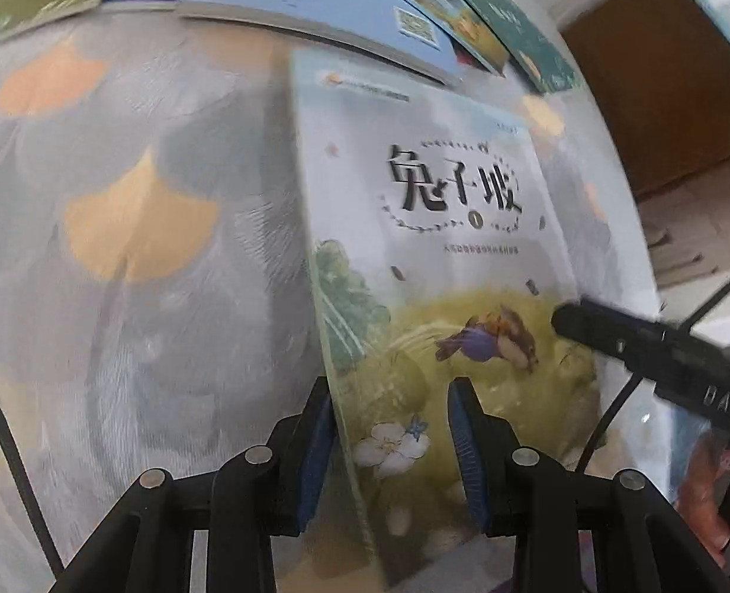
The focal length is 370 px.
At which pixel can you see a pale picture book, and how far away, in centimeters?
(455, 229), 16.2 centimeters

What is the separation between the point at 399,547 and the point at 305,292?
104 millimetres

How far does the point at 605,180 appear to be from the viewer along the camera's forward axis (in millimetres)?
287

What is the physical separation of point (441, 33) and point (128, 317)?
0.768 feet

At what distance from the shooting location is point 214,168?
0.120 metres

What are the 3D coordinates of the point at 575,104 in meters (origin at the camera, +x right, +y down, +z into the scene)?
(0.221, -0.206, 0.300)

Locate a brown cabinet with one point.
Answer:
(679, 94)

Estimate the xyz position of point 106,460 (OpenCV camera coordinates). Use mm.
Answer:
(-81, 50, 83)

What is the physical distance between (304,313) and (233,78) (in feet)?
0.350

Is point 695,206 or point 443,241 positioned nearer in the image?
point 443,241

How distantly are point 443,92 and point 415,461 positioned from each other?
19.0cm

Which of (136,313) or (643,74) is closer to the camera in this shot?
(136,313)

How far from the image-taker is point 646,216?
0.425 m

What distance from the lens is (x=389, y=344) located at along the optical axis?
0.131 metres

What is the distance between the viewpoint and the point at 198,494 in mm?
69

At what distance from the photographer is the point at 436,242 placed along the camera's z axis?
6.10 inches

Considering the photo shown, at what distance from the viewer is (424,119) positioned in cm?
17.0

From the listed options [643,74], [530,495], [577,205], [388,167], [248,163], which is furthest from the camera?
[643,74]

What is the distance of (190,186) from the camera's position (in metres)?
0.115
